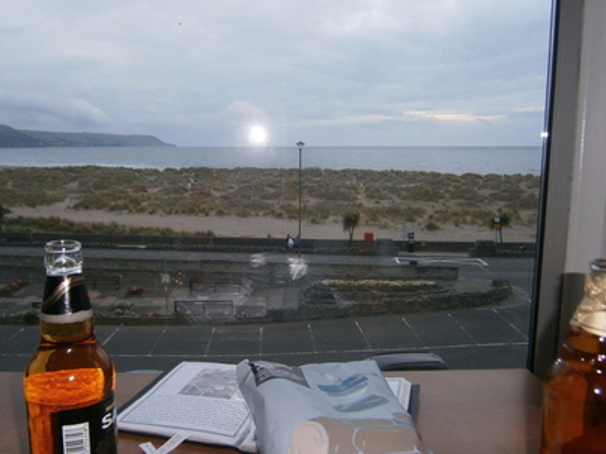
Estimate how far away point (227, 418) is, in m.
0.684
